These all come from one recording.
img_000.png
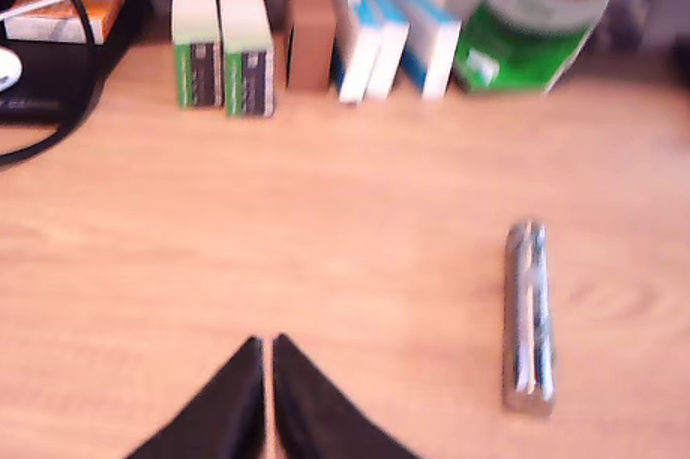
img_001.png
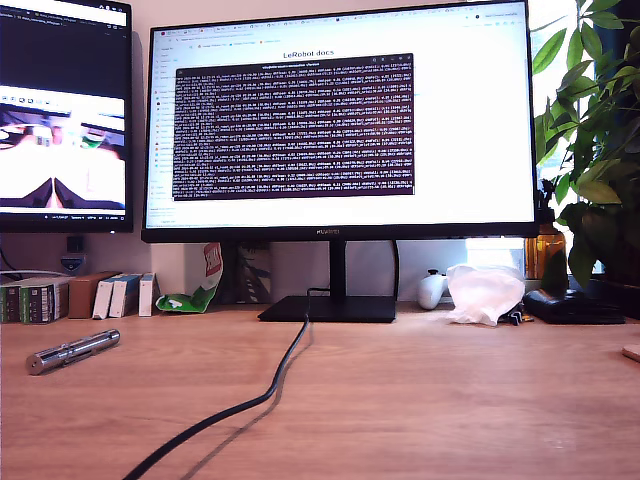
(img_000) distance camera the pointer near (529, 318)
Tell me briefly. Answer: Roughly 10.8 inches.
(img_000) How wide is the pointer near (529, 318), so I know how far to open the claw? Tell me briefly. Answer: Somewhere near 0.7 inches.
